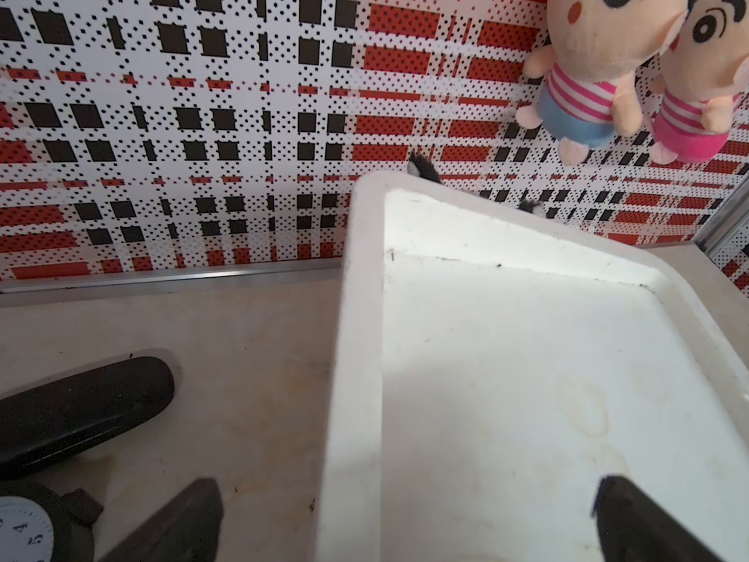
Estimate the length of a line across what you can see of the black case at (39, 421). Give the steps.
Actual span: about 5.8 cm
Edges: (29, 389), (54, 463)
Apparent span = sqrt((54 - 29)^2 + (463 - 389)^2) = 78 px
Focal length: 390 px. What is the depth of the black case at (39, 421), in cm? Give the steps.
Distance from the camera = focal length * actual span / apparent span = 390 * 5.8 / 78 = 29.0 cm
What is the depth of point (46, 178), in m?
0.36
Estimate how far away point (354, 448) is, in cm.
9.7
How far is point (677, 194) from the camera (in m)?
0.67
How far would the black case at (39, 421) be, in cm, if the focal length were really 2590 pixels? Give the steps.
Distance from the camera = focal length * actual span / apparent span = 2590 * 5.8 / 78 = 192.6 cm
